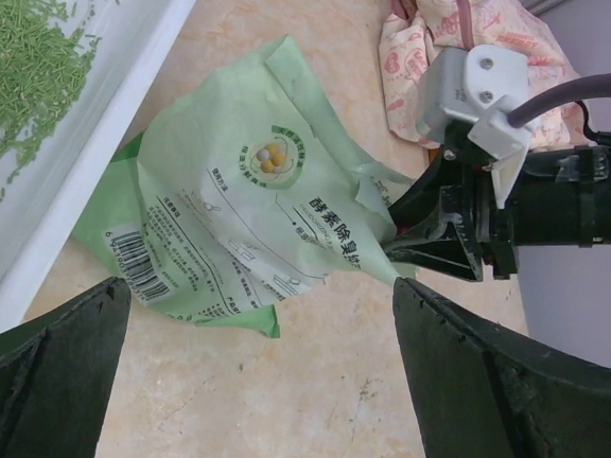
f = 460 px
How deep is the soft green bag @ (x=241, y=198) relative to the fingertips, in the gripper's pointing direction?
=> roughly 13.2cm
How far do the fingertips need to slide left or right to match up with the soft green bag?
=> left: 1.3cm
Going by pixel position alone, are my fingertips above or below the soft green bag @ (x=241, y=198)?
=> below
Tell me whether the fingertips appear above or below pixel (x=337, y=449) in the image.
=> above
